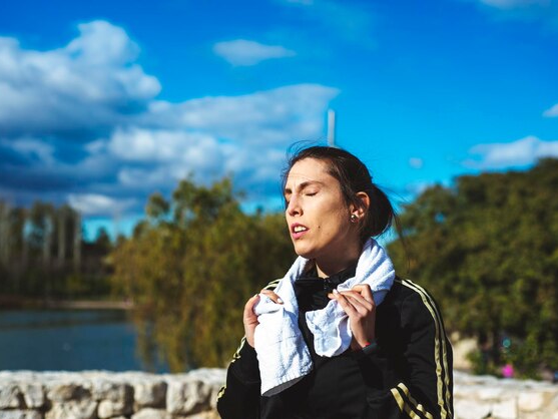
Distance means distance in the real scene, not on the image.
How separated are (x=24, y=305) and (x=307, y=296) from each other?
5343cm

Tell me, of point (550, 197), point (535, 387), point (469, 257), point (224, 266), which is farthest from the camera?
point (550, 197)

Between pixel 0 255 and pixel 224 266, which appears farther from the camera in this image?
pixel 0 255

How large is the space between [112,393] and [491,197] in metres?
24.5

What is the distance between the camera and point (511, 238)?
17246mm

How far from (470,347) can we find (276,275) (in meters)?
12.8

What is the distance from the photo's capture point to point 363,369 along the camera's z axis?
5.60 ft

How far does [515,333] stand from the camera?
683 inches

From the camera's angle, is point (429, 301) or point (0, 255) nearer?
point (429, 301)

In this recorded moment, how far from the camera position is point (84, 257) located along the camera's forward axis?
6760 centimetres

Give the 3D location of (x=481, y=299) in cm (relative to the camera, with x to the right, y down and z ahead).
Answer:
(479, 212, 1704)

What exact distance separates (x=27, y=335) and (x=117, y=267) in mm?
16944

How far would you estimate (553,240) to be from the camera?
1700 centimetres

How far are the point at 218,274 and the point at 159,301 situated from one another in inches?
47.5

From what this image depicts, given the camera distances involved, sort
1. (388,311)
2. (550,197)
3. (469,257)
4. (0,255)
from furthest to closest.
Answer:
(0,255) > (550,197) > (469,257) > (388,311)

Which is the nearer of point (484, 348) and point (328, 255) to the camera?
point (328, 255)

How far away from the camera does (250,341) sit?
1.81m

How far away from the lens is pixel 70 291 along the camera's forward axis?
56233mm

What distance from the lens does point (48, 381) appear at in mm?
4934

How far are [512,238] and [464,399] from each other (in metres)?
12.6

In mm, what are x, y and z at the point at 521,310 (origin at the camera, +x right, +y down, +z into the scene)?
(5283, 2194, 15706)

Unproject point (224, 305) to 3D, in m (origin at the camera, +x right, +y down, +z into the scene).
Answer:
(-0.81, 1.44, 10.82)

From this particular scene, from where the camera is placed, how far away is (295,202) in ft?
6.00
